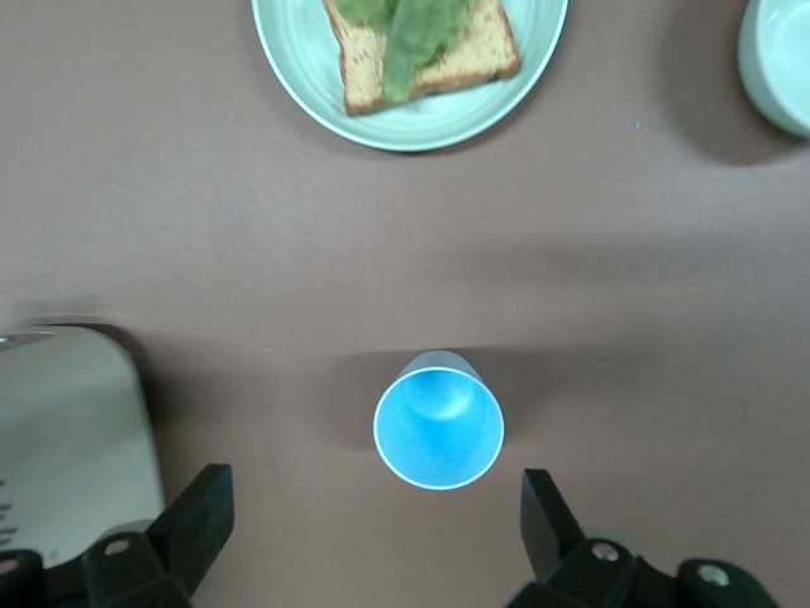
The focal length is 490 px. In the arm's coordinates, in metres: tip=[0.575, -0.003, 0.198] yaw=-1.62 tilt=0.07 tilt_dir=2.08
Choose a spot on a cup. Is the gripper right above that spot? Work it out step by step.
Cup: at (438, 422)
Going straight down, the gripper lands at: (410, 365)
Gap right in the picture ~ 0.018 m
Gap up in the picture ~ -0.050 m
Picture right, in the arm's axes = (cos(yaw), sin(yaw)) = (cos(-1.62), sin(-1.62)) = (-0.049, -0.999)
Picture up, in the arm's axes = (-sin(yaw), cos(yaw)) = (0.999, -0.049)
Move = gap right * picture right + gap up * picture up = 0.018 * (-0.049, -0.999) + (-0.050) * (0.999, -0.049) = (-0.051, -0.016) m
New position = tip + move = (0.575, -0.003) + (-0.051, -0.016) = (0.524, -0.019) m
Length of the move = sqrt((-0.051)**2 + (-0.016)**2) = 0.053 m
Lined up (within 0.02 m)? 0.053 >= 0.02, so no
